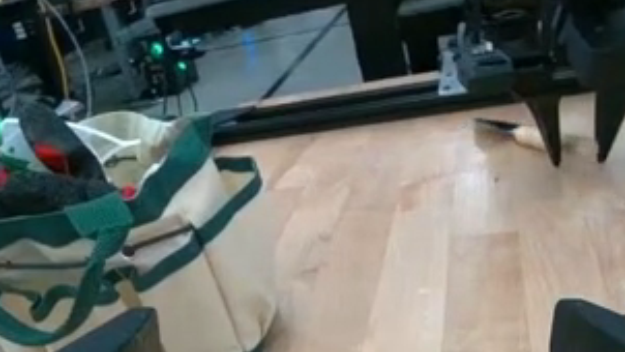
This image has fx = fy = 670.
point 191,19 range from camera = 1162mm
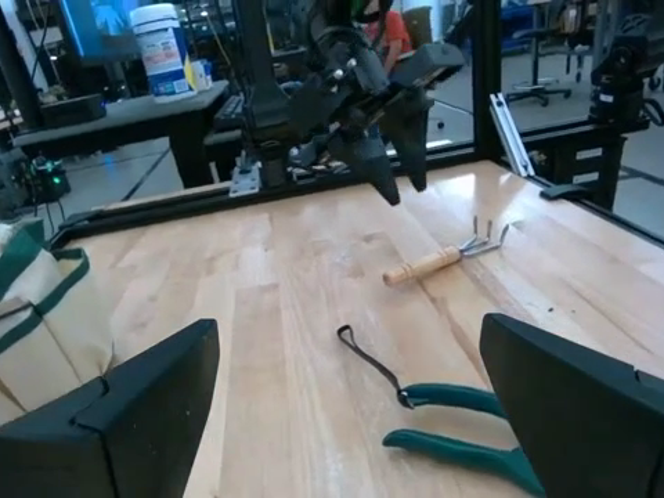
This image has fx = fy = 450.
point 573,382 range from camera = 77mm
